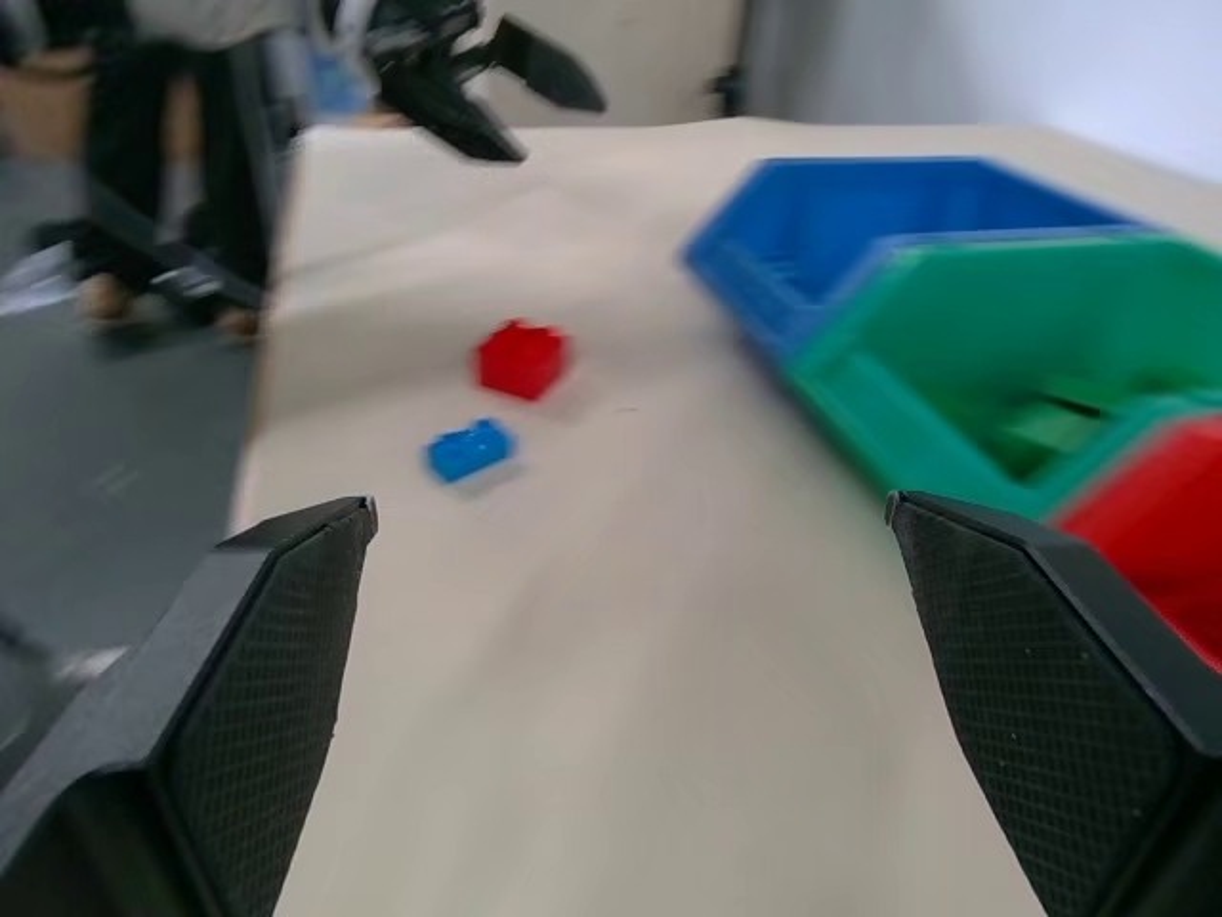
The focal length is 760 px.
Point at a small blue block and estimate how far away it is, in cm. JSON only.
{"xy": [455, 457], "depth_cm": 27.0}
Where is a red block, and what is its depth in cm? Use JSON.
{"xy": [524, 358], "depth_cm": 31.4}
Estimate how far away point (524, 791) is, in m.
0.178
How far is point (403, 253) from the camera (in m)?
0.436
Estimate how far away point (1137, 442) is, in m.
0.195
